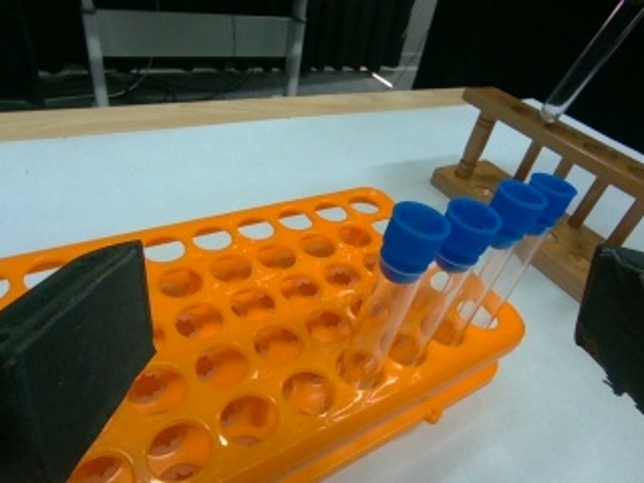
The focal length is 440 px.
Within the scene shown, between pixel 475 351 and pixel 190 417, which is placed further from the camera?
pixel 475 351

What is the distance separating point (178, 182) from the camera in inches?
12.68

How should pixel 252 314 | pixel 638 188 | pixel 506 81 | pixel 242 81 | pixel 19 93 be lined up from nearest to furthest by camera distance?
pixel 252 314 → pixel 638 188 → pixel 506 81 → pixel 19 93 → pixel 242 81

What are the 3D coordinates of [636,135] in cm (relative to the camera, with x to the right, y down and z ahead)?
(72.7, -24.4, 100.0)

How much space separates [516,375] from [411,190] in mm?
181

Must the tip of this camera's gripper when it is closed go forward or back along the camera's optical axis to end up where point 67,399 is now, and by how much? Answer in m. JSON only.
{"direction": "back", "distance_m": 0.051}

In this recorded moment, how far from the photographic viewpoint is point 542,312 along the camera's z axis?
27.7cm

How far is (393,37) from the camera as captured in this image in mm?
2527

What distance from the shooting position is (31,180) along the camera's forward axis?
295 mm

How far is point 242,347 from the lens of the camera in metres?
0.160

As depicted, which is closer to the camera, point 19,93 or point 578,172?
point 578,172

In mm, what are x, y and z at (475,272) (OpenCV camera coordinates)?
(55, 11, 156)

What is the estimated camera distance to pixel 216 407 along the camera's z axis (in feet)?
0.461

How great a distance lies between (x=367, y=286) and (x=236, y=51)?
1725 millimetres

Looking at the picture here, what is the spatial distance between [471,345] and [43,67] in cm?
221.9

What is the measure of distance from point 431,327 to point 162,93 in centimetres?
200.2

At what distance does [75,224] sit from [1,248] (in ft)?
0.132

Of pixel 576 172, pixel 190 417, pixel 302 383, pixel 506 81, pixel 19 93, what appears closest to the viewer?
pixel 190 417

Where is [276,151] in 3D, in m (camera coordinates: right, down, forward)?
(-0.040, -0.078, 0.384)

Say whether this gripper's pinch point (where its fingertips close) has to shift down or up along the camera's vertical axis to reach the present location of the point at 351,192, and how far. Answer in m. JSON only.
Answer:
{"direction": "up", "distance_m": 0.037}

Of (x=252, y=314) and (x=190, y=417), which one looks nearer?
(x=190, y=417)

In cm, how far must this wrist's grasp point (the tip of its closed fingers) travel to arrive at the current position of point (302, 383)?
6.6

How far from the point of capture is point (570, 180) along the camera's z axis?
427mm

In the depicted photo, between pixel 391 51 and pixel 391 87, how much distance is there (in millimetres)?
284

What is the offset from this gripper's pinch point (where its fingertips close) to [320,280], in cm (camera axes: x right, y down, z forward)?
(-1.0, 1.0, 8.2)

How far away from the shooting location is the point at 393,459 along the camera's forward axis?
187 millimetres

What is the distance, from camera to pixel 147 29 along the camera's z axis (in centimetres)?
150.7
